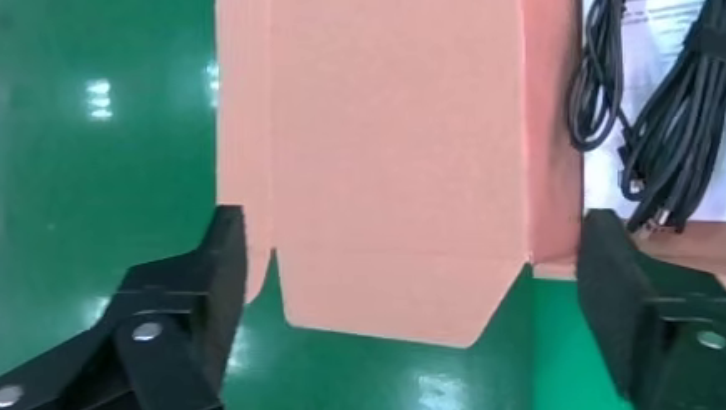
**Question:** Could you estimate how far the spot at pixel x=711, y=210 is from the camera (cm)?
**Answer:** 33 centimetres

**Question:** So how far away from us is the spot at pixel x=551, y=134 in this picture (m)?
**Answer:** 0.36 metres

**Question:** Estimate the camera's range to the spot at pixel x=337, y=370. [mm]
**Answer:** 504 millimetres

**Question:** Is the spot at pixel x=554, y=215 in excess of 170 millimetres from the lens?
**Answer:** Yes

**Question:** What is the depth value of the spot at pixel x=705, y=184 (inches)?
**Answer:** 13 inches

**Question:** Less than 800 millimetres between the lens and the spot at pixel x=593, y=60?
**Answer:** Yes

